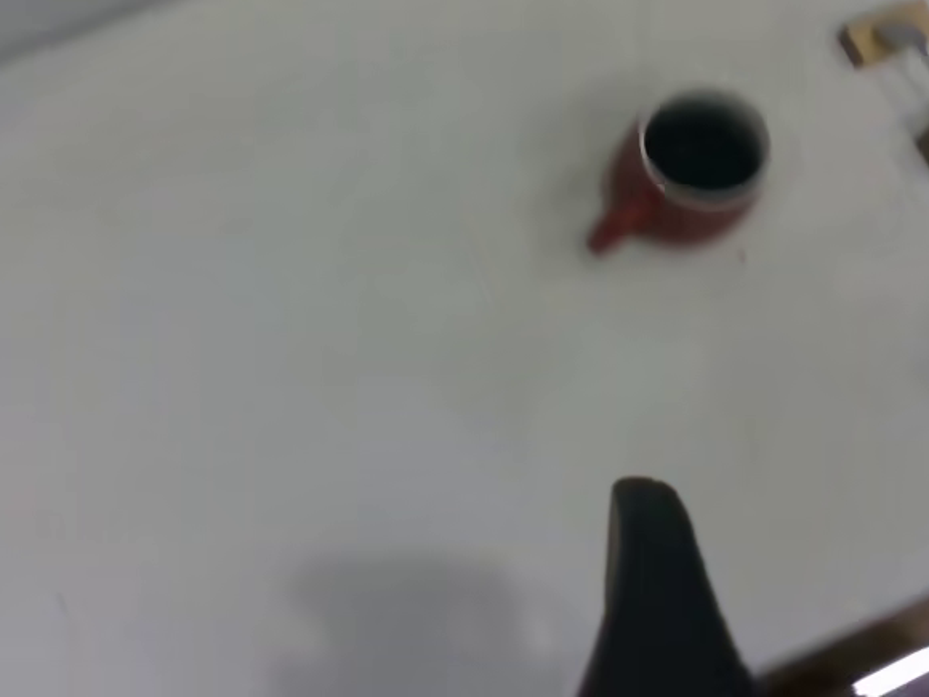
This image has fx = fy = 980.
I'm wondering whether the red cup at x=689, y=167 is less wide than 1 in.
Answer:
No
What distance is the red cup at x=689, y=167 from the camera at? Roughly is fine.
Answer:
Around 62 cm
